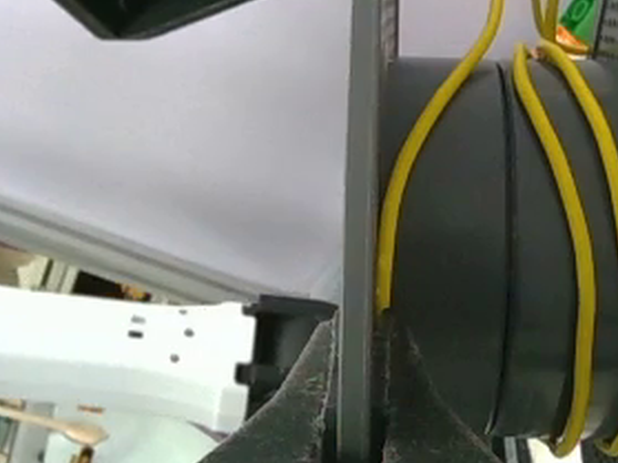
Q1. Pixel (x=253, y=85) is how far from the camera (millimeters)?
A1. 738 millimeters

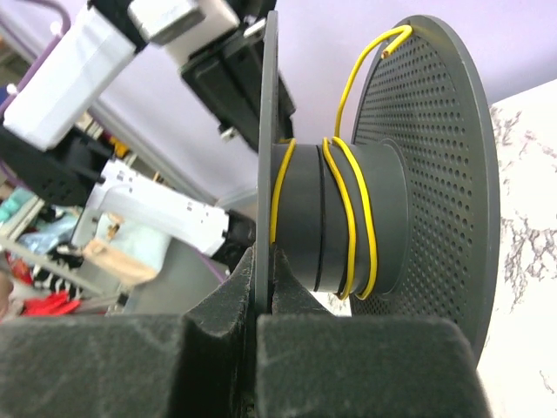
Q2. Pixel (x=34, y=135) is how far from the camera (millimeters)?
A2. 380 millimeters

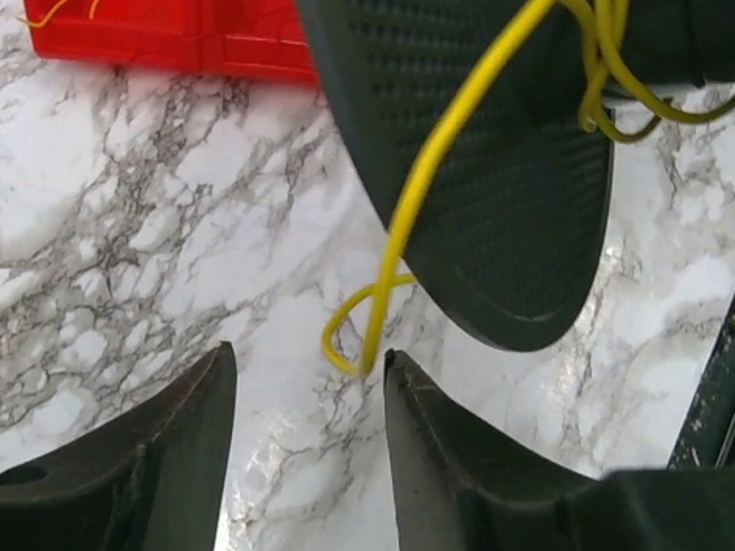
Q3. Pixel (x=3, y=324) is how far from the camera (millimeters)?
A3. 388 millimeters

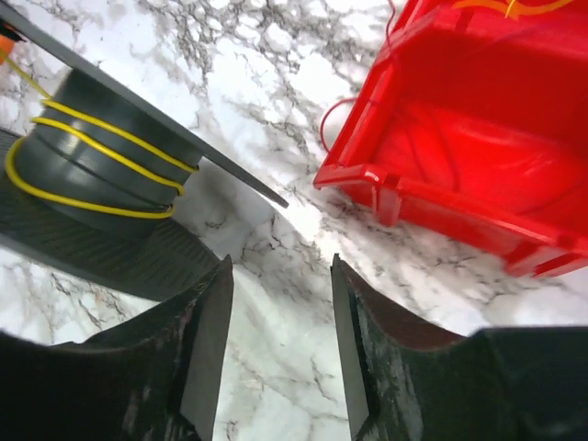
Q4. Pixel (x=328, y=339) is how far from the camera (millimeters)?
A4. 254 millimeters

